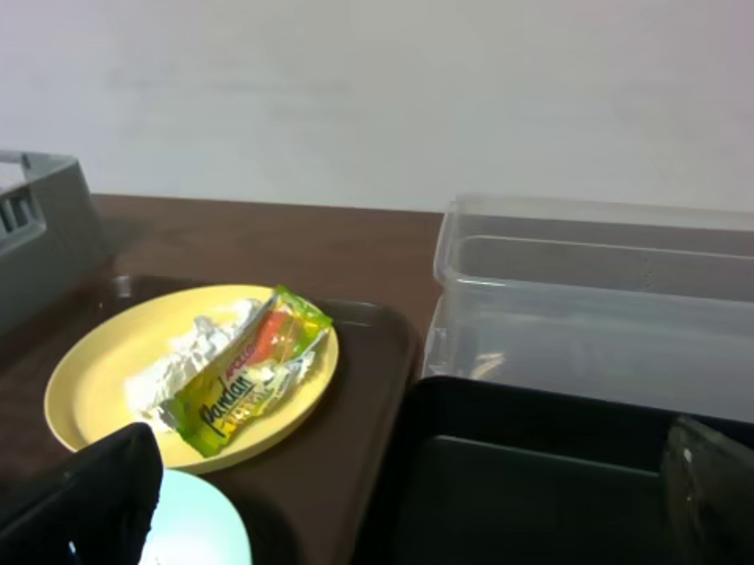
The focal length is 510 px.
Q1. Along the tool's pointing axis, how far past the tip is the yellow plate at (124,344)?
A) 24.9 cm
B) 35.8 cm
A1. A)

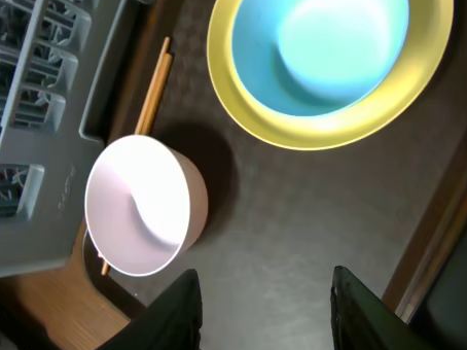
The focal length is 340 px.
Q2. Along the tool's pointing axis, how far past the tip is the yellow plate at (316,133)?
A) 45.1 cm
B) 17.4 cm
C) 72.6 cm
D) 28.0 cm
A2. B)

